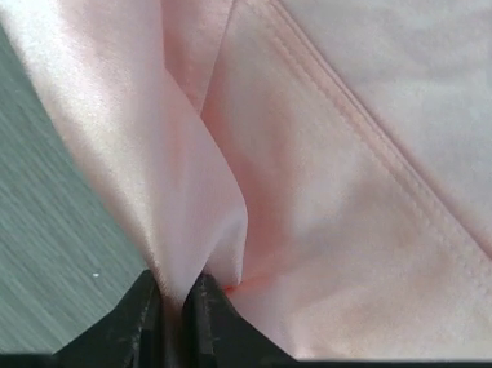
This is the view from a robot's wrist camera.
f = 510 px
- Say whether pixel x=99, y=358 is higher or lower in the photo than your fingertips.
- lower
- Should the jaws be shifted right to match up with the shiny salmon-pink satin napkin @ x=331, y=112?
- yes
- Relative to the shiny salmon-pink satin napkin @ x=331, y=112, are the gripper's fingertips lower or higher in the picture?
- lower
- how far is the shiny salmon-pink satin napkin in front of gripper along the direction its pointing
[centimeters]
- about 3.8 centimetres
